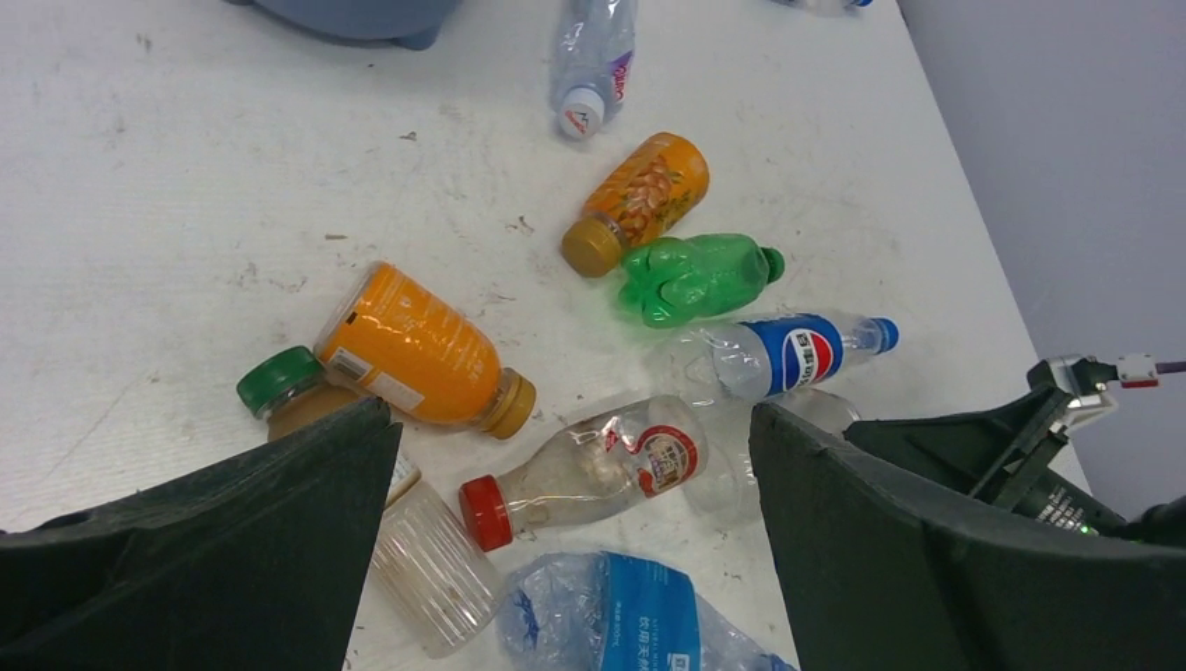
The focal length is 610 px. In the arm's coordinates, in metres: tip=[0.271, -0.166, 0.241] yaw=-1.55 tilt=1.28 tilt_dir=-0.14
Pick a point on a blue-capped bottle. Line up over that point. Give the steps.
Blue-capped bottle: at (747, 359)
Where the gripper would land: (416, 490)
Error right in the picture: about 0.209 m
Error up in the picture: about 0.098 m
Picture right, in the arm's axes = (cos(yaw), sin(yaw)) = (cos(-1.55), sin(-1.55)) = (0.021, -1.000)
Picture up, in the arm's axes = (-sin(yaw), cos(yaw)) = (1.000, 0.021)
Move = error right * picture right + error up * picture up = 0.209 * (0.021, -1.000) + 0.098 * (1.000, 0.021) = (0.102, -0.207) m
Target = tip + move = (0.271, -0.166) + (0.102, -0.207) = (0.373, -0.373) m
Distance to move = sqrt(0.102^2 + (-0.207)^2) = 0.231 m
Lined up already (within 0.02 m)? 0.231 >= 0.02, so no
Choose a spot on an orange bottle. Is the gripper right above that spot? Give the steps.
Orange bottle: at (656, 185)
Where the gripper would land: (416, 490)
Error right in the picture: about 0.134 m
Error up in the picture: about 0.208 m
Picture right, in the arm's axes = (cos(yaw), sin(yaw)) = (cos(-1.55), sin(-1.55)) = (0.021, -1.000)
Picture up, in the arm's axes = (-sin(yaw), cos(yaw)) = (1.000, 0.021)
Move = error right * picture right + error up * picture up = 0.134 * (0.021, -1.000) + 0.208 * (1.000, 0.021) = (0.211, -0.130) m
Target = tip + move = (0.271, -0.166) + (0.211, -0.130) = (0.482, -0.296) m
Distance to move = sqrt(0.211^2 + (-0.130)^2) = 0.248 m
Lined up (within 0.02 m)? 0.248 >= 0.02, so no
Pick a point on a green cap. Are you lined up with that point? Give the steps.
Green cap: at (294, 364)
Where the gripper would land: (416, 490)
Error right in the picture: about -0.066 m
Error up in the picture: about 0.057 m
Picture right, in the arm's axes = (cos(yaw), sin(yaw)) = (cos(-1.55), sin(-1.55)) = (0.021, -1.000)
Picture up, in the arm's axes = (-sin(yaw), cos(yaw)) = (1.000, 0.021)
Move = error right * picture right + error up * picture up = -0.066 * (0.021, -1.000) + 0.057 * (1.000, 0.021) = (0.056, 0.067) m
Target = tip + move = (0.271, -0.166) + (0.056, 0.067) = (0.327, -0.099) m
Distance to move = sqrt(0.056^2 + 0.067^2) = 0.087 m
Lined up (within 0.02 m)? 0.087 >= 0.02, so no
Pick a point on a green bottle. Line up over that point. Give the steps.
Green bottle: at (698, 276)
Where the gripper would land: (416, 490)
Error right in the picture: about 0.164 m
Error up in the picture: about 0.147 m
Picture right, in the arm's axes = (cos(yaw), sin(yaw)) = (cos(-1.55), sin(-1.55)) = (0.021, -1.000)
Picture up, in the arm's axes = (-sin(yaw), cos(yaw)) = (1.000, 0.021)
Move = error right * picture right + error up * picture up = 0.164 * (0.021, -1.000) + 0.147 * (1.000, 0.021) = (0.150, -0.161) m
Target = tip + move = (0.271, -0.166) + (0.150, -0.161) = (0.421, -0.327) m
Distance to move = sqrt(0.150^2 + (-0.161)^2) = 0.220 m
Lined up already (within 0.02 m)? 0.220 >= 0.02, so no
